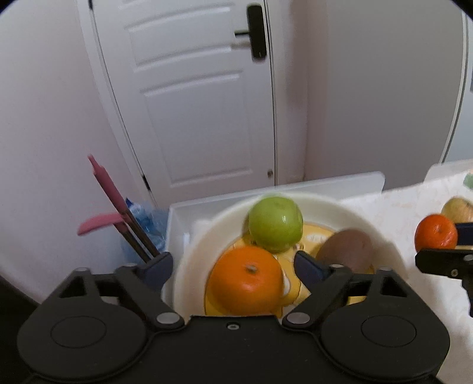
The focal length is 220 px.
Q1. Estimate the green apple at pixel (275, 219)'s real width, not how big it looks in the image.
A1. It's about 5.0 centimetres across.

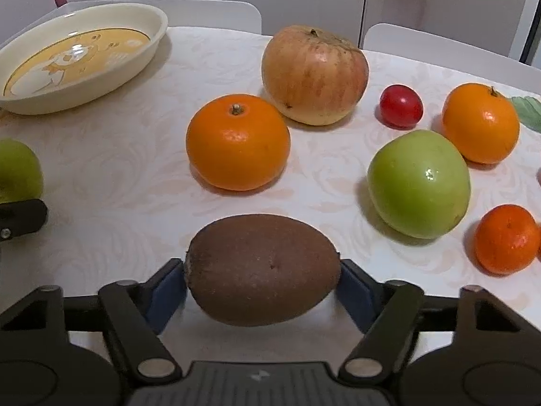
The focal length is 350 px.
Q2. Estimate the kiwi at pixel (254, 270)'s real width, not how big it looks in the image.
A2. It's about 5.6 centimetres across.

